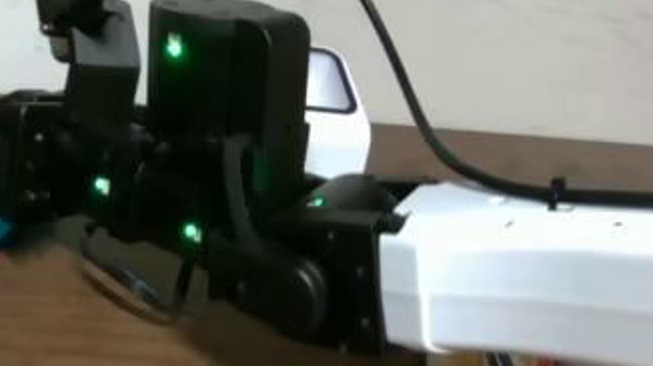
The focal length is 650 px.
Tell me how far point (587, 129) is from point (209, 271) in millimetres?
664

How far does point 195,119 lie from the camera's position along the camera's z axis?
0.283 metres

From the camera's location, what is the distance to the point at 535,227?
23.9 cm

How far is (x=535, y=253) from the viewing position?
23.5 centimetres

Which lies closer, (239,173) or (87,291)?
(239,173)

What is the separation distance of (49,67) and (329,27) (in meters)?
0.266

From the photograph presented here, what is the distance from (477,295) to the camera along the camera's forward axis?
24.5 cm

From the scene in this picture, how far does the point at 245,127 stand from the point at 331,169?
0.250m

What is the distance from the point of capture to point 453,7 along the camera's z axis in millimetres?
681

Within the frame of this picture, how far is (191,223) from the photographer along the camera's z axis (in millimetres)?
299

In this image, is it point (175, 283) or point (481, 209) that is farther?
point (175, 283)

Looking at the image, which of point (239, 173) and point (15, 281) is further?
point (15, 281)

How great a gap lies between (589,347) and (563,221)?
43 mm

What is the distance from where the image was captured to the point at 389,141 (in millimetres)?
687

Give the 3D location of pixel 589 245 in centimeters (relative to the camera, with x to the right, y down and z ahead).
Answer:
(8.4, 2.1, 22.8)

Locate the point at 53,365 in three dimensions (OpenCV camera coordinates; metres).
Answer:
(-0.137, 0.092, 0.306)

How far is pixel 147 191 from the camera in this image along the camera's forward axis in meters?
0.309

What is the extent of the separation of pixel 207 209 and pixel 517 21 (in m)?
0.519

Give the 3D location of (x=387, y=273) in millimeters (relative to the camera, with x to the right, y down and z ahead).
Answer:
(22, 34, 253)

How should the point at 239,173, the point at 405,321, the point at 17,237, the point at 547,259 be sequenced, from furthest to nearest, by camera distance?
the point at 17,237
the point at 239,173
the point at 405,321
the point at 547,259

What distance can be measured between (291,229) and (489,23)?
0.505m

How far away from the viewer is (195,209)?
0.298 metres

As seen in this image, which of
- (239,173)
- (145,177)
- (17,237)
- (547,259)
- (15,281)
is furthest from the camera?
(17,237)
